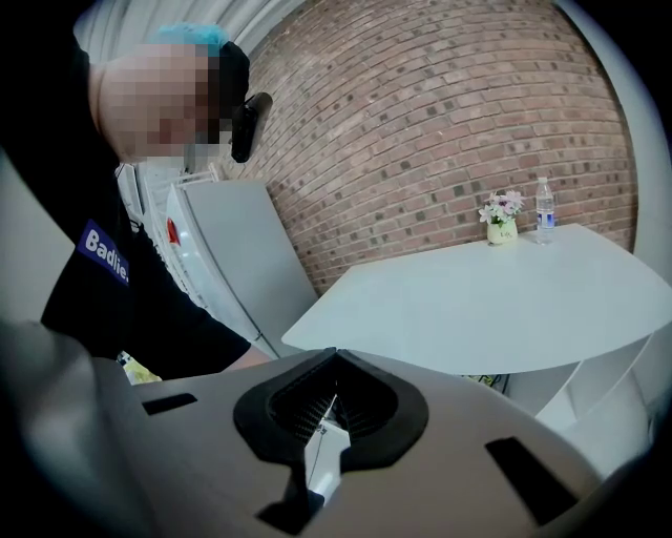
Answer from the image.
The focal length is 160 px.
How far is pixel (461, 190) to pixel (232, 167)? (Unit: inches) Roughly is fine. 60 inches.
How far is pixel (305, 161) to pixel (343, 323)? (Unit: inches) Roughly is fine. 32 inches.
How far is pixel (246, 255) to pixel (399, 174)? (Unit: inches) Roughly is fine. 31 inches.
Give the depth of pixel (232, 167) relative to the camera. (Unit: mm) 1011 millimetres.
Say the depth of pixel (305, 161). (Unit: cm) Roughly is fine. 75 centimetres.
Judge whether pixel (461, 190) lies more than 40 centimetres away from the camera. Yes.
